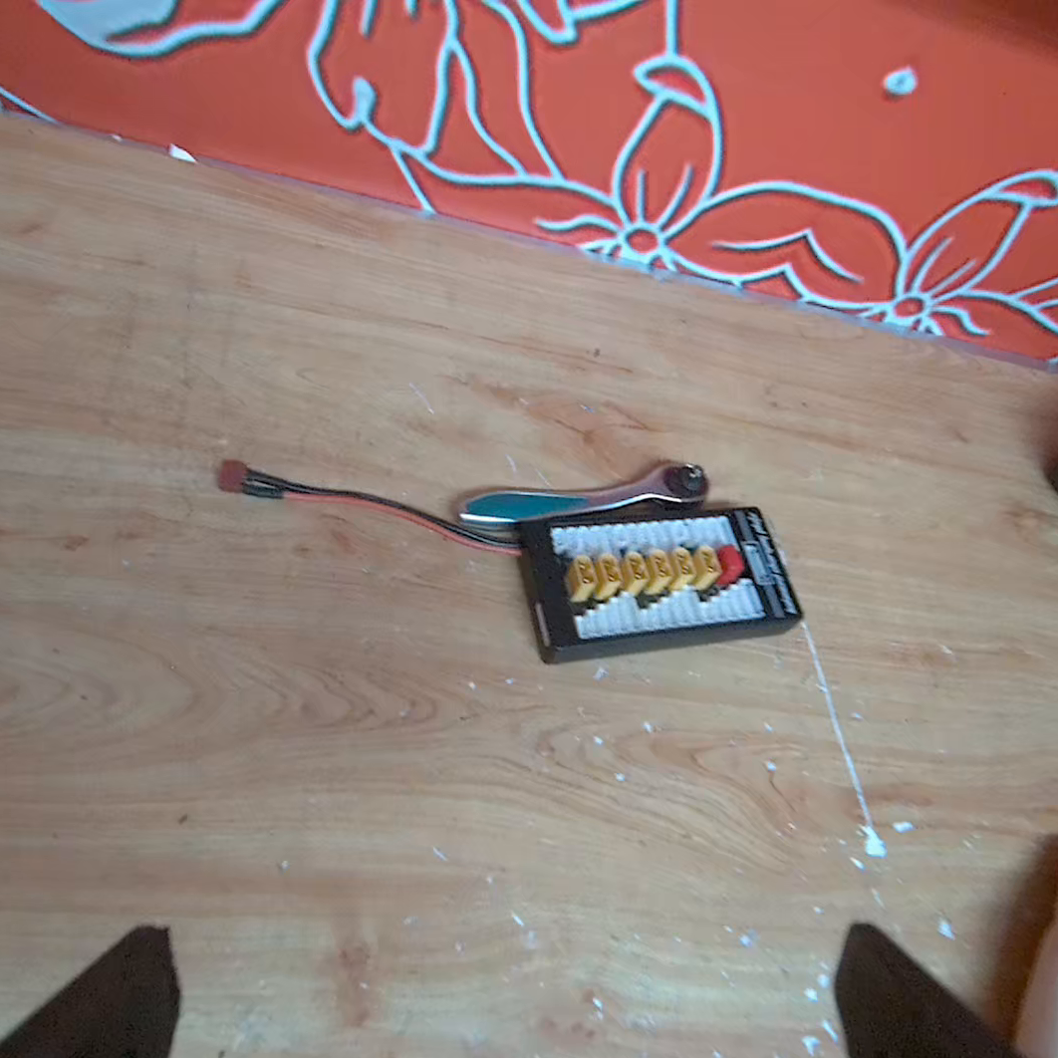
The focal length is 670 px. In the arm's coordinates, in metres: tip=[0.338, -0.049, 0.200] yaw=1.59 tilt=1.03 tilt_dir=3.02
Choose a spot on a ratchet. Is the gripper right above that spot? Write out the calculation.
Ratchet: at (577, 501)
Where the gripper would land: (390, 993)
Error right in the picture ≈ 0.082 m
Error up in the picture ≈ 0.215 m
Picture right, in the arm's axes = (cos(yaw), sin(yaw)) = (cos(1.59), sin(1.59)) = (-0.019, 1.000)
Picture up, in the arm's axes = (-sin(yaw), cos(yaw)) = (-1.000, -0.019)
Move = error right × picture right + error up × picture up = 0.082 × (-0.019, 1.000) + 0.215 × (-1.000, -0.019) = (-0.217, 0.078) m
Target = tip + move = (0.338, -0.049) + (-0.217, 0.078) = (0.121, 0.029) m
Length of the move = √((-0.217)² + 0.078²) = 0.231 m
Lined up (within 0.02 m)? 0.231 ≥ 0.02, so no
